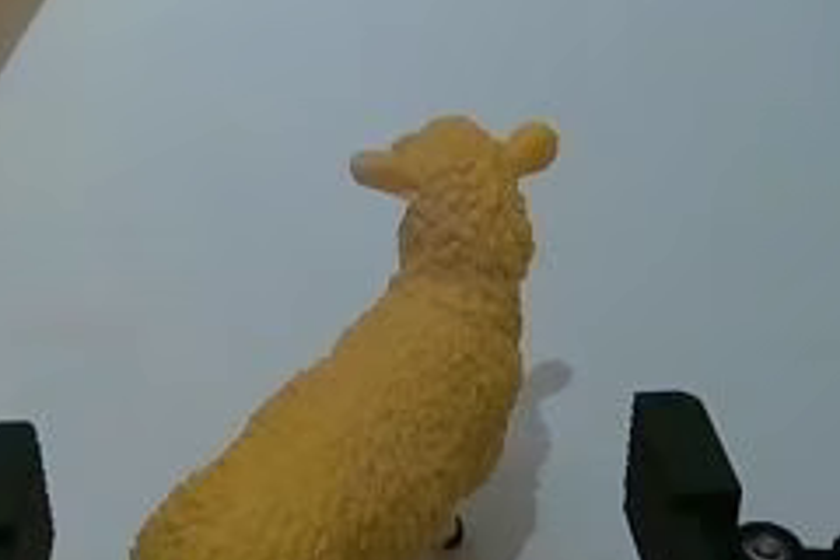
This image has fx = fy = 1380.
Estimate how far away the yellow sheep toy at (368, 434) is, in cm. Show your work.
Real span ≈ 2.9 cm
Edges: (283, 385), (474, 495)
Span in pixels = √((474 - 283)² + (495 - 385)²) = 220 px
Distance = focal length × real span / span in pixels = 1380 × 2.9 / 220 = 18.2 cm
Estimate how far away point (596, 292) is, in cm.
26.1
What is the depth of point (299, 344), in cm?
24.9
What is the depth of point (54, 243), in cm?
26.6
